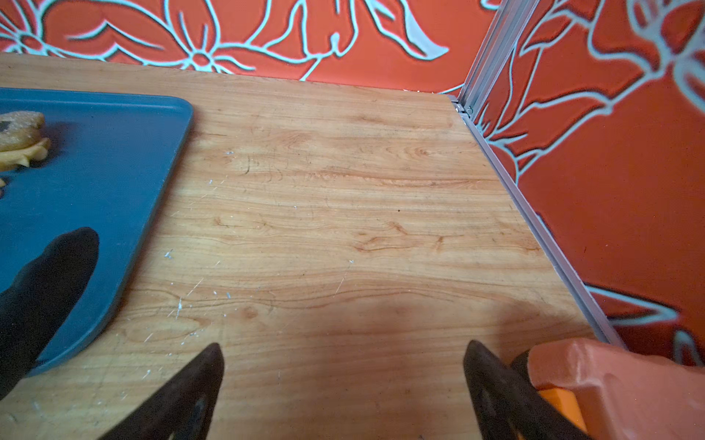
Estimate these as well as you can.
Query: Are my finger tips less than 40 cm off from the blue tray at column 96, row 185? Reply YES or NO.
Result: YES
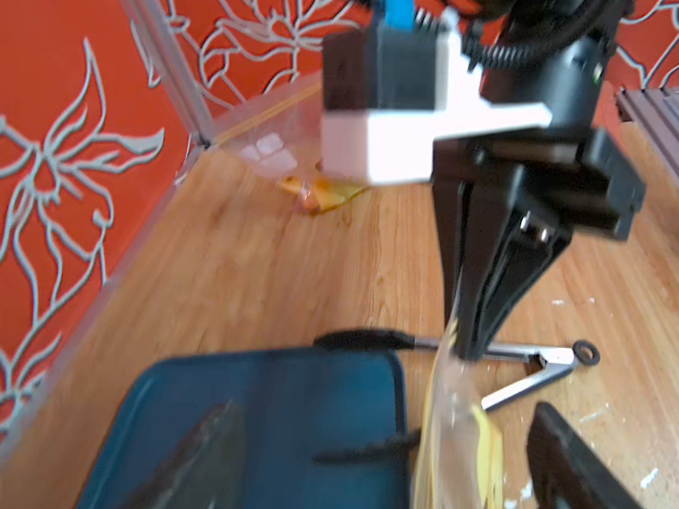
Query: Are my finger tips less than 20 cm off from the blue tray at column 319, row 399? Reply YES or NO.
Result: NO
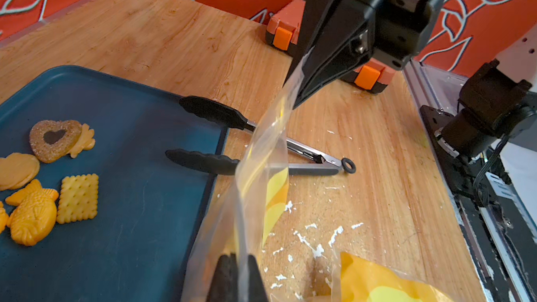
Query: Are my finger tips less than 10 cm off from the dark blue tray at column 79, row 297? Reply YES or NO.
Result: NO
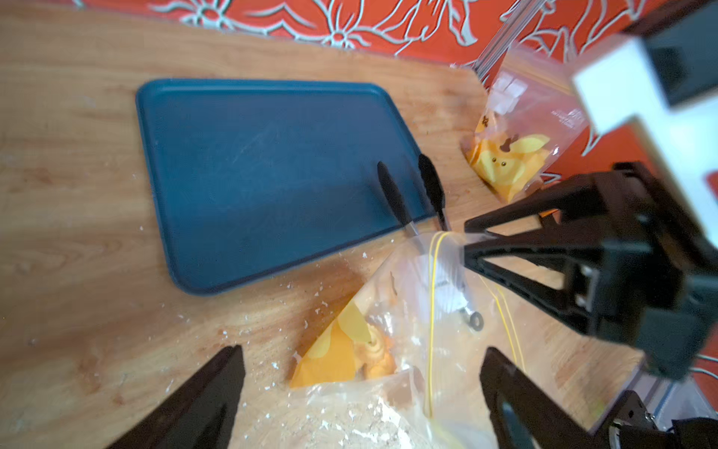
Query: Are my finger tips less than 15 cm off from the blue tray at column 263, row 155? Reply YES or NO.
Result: NO
